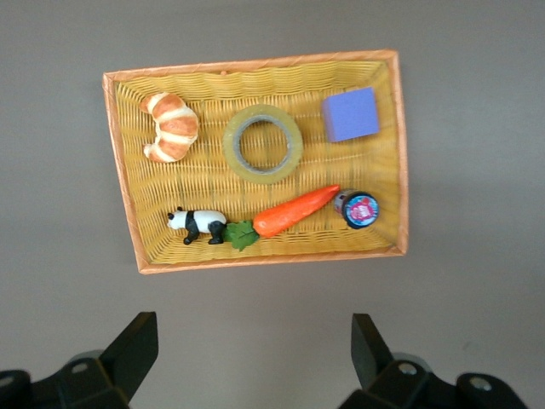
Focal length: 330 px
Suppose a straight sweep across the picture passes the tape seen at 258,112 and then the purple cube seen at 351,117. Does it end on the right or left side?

Right.

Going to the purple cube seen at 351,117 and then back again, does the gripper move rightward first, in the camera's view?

Yes.

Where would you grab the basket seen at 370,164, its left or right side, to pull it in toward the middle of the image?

Left.

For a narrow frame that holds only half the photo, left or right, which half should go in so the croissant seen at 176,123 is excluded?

Right.

